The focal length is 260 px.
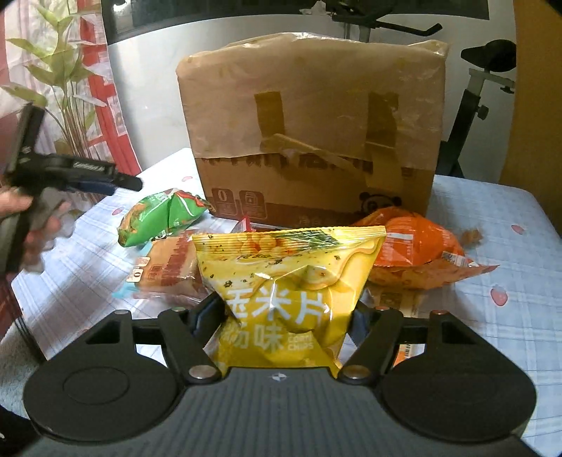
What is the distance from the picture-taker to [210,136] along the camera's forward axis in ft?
0.937

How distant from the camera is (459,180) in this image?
1.293 feet

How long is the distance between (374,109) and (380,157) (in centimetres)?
4.7

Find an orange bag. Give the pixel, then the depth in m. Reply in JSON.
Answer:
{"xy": [415, 245], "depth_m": 0.176}

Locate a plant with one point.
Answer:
[67, 80]

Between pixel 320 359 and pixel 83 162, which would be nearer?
pixel 320 359

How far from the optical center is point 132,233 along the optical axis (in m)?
0.283

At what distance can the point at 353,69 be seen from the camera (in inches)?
7.26

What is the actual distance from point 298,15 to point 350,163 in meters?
1.403

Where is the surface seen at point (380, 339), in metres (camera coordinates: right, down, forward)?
(0.031, 0.033, 0.070)

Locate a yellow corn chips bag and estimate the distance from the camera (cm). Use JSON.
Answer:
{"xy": [288, 281], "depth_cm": 10.5}

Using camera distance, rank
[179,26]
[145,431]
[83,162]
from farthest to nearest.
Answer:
[179,26] > [83,162] > [145,431]

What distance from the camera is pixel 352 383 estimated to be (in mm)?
52

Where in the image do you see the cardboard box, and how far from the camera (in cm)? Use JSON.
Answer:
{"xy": [313, 133], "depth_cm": 23.8}

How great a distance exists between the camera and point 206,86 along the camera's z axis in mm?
245

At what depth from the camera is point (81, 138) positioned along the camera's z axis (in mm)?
562

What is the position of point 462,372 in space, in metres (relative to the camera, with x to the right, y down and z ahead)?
(0.046, 0.035, 0.045)

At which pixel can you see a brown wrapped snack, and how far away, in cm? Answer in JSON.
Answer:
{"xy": [169, 271], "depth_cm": 22.8}

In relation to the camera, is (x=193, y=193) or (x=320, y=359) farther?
(x=193, y=193)

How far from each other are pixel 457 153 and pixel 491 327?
0.875 m

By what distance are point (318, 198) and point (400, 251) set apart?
0.124 m

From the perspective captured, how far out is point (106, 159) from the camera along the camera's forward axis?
674 millimetres

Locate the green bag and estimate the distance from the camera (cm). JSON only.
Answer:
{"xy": [162, 216], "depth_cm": 28.9}
